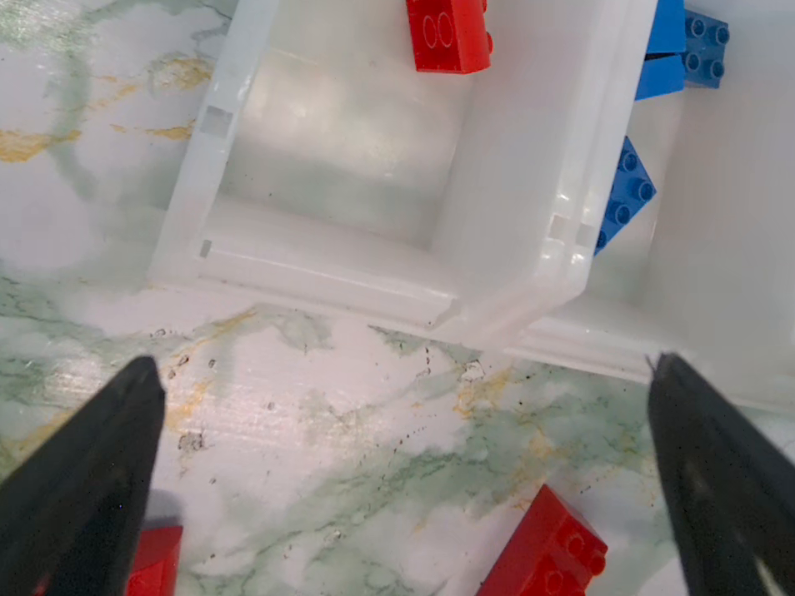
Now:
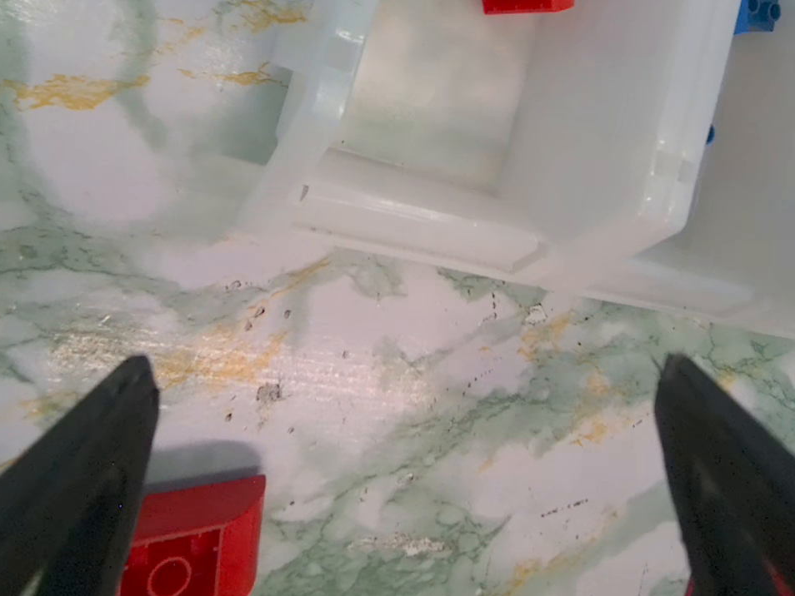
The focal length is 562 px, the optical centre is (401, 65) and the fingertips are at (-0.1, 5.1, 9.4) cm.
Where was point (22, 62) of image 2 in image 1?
out of view
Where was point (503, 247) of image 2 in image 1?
[418, 304]
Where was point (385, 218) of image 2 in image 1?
[292, 273]
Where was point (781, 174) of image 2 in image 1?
[723, 234]
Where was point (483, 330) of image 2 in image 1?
[416, 385]
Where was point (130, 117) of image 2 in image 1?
[61, 170]
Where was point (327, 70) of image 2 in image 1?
[200, 135]
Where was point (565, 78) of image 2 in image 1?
[490, 136]
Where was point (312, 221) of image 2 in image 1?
[222, 273]
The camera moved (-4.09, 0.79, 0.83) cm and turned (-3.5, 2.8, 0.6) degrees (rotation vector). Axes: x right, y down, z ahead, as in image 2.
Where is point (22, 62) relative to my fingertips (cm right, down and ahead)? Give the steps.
Same point in image 1: out of view, so can't triangulate
Depth by eye ≈ 18.0 cm
Right of the camera = (x - centre x) * depth / focal length = (22 - 401) * 18.0 / 562 = -12.1 cm
Down from the camera = (y - centre y) * depth / focal length = (62 - 65) * 18.0 / 562 = -0.1 cm
Offset = (right, down, depth) - fingertips = (-12.1, -0.1, 18.0) - (-0.1, 5.1, 9.4) = (-12.0, -5.2, 8.6) cm
Would closing now pinch that exact spot? no
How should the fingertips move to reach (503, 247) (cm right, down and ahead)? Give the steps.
Same point in image 1: (418, 304)
Lens distortion: small
Corrected for the turn = (418, 304) rotated by (3.5, -2.8, -0.6) degrees = (393, 264)
Disparity in x = 393 - 503 = -110 px
Pixels from centre = 393 - 401 = -8 px
Depth = (focal length * move right - pixels from centre * move ahead) / disparity = (562 * (-4.09) - (-8) * 0.83) / (-110) = (-2298.58 - (-6.64)) / (-110) = -2291.94 / (-110) = 20.8 cm
Right of the camera ≈ 3.8 cm
Down from the camera ≈ 6.3 cm
Offset = (right, down, depth) - fingertips = (3.8, 6.3, 20.8) - (-0.1, 5.1, 9.4) = (3.9, 1.2, 11.4) cm
Would closing now pinch that exact spot? no
